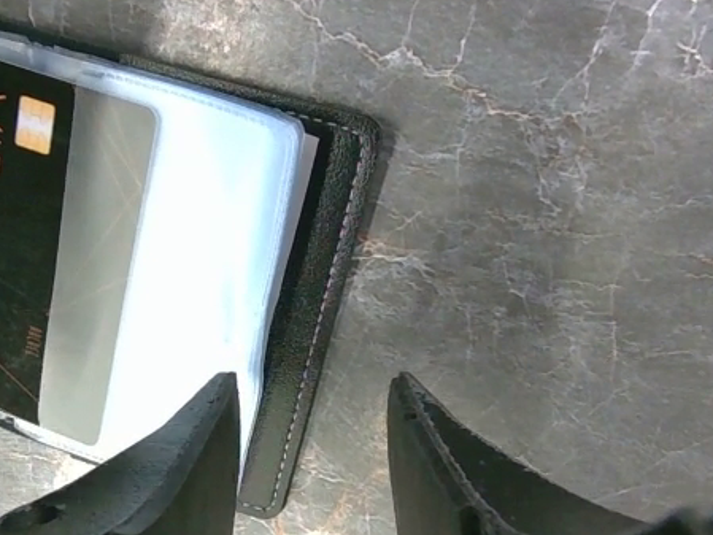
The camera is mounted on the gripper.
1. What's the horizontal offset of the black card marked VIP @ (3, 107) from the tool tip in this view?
For the black card marked VIP @ (3, 107): 6.7 cm to the left.
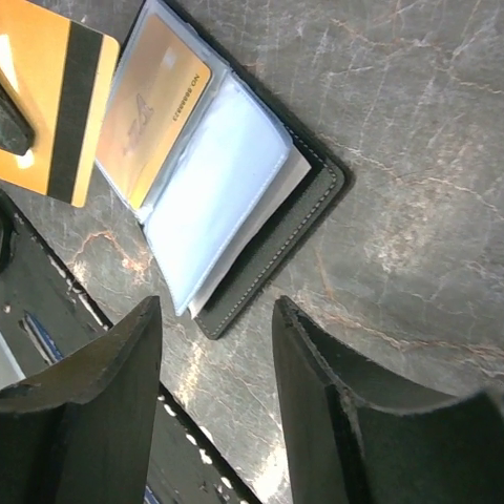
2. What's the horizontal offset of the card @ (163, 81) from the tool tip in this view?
For the card @ (163, 81): 2.7 cm to the left.
